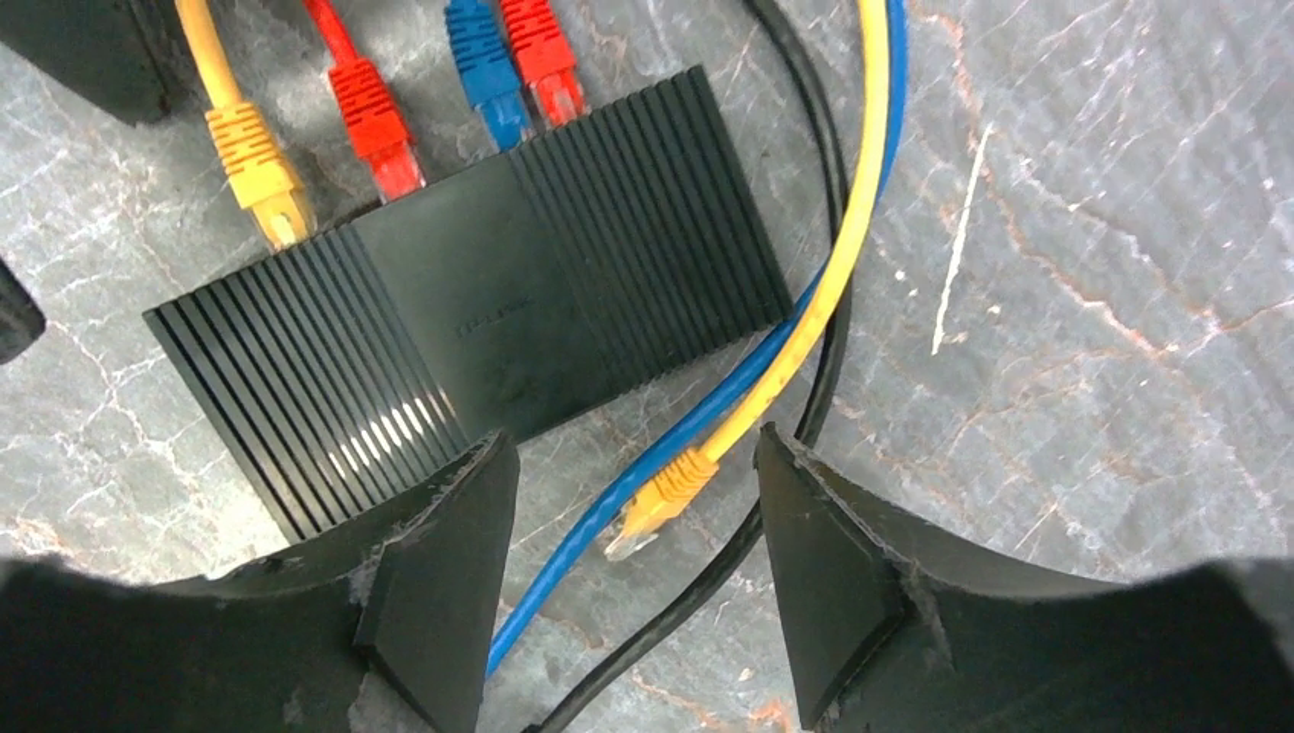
What would you say the width of the yellow plug at (267, 184) is? -> Somewhere near 0.5 inches.
the depth at the yellow plug at (267, 184)? -> 6.0 inches, roughly.
How far is the red plug at (540, 46) from me, looking through this camera? -> Estimated at 6.2 inches.
Find the distance between the yellow plug at (267, 184) and the red plug at (540, 46). -> I get 2.8 inches.
